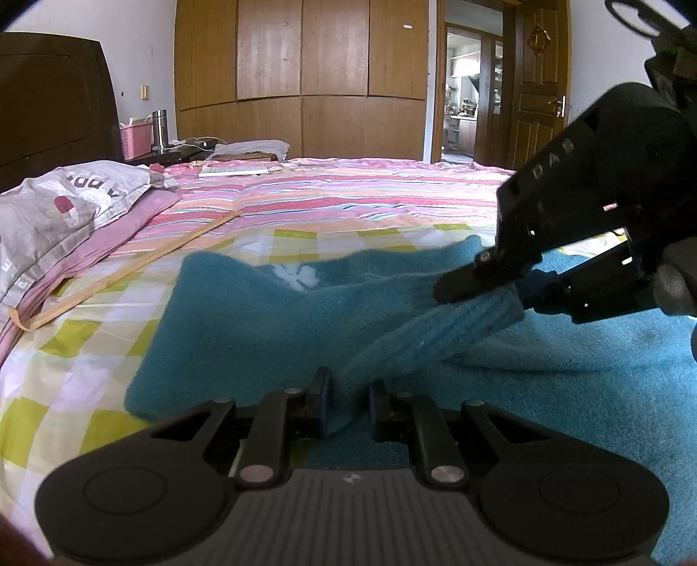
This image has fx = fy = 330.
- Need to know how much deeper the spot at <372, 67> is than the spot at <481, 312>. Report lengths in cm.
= 152.7
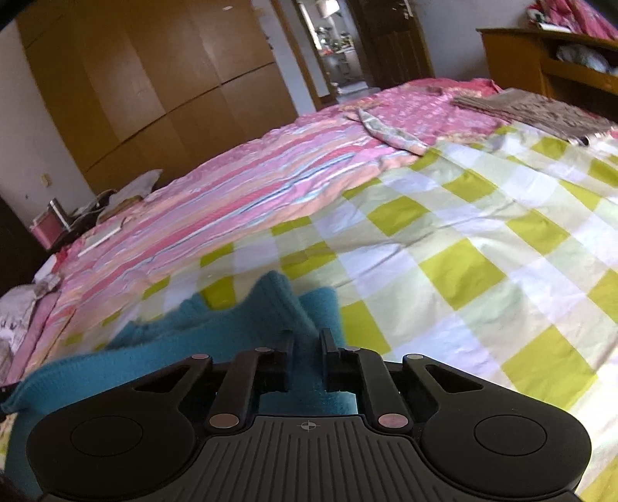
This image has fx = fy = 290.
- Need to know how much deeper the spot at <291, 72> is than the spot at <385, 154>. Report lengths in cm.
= 143.2
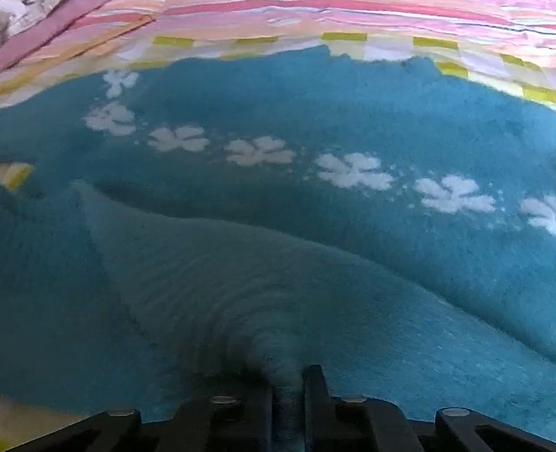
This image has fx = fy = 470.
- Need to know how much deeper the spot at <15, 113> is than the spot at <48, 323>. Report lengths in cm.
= 22.1
